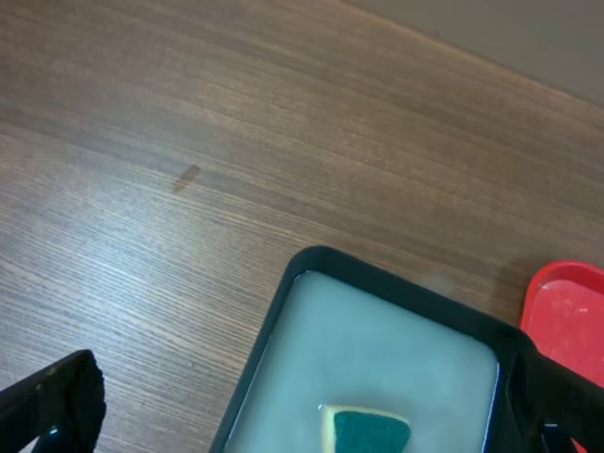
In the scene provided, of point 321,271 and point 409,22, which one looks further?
point 409,22

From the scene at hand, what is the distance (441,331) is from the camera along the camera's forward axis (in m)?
0.312

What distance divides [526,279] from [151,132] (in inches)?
13.44

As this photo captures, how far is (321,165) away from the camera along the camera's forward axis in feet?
1.170

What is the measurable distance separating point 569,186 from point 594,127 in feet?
0.282

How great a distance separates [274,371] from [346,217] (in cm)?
13.5

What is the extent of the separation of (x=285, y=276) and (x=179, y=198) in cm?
10.8

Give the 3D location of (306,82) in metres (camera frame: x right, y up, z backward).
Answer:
(0.004, 0.136, -0.387)

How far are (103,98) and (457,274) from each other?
0.335m

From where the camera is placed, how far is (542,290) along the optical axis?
337 mm

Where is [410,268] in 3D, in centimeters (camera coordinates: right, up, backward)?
(8.9, -3.4, -33.2)

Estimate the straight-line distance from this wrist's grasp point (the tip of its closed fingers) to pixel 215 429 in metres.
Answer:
0.212

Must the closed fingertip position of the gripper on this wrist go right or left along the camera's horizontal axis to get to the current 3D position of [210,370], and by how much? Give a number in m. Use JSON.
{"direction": "left", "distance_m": 0.064}

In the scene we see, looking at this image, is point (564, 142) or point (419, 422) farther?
point (564, 142)

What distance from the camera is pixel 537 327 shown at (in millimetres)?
324

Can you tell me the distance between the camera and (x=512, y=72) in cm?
42.8

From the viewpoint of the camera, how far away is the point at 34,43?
0.364 metres

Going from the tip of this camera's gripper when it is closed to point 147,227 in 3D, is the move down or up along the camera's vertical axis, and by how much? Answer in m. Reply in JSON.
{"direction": "up", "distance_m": 0.033}

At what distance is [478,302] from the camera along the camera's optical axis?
1.080 feet

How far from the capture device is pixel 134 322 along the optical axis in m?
0.289

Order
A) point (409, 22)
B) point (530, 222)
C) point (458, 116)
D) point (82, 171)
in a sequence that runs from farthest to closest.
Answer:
point (409, 22) → point (458, 116) → point (530, 222) → point (82, 171)

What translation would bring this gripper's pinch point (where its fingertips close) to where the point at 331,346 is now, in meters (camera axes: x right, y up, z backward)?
(0.021, -0.054, -0.202)

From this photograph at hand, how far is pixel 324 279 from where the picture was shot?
0.314m

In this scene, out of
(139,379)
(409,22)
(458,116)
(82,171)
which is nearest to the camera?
(139,379)

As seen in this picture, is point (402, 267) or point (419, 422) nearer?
point (419, 422)

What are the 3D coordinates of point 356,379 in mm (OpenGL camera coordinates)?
(39, -110, -292)

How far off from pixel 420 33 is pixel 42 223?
0.398 meters
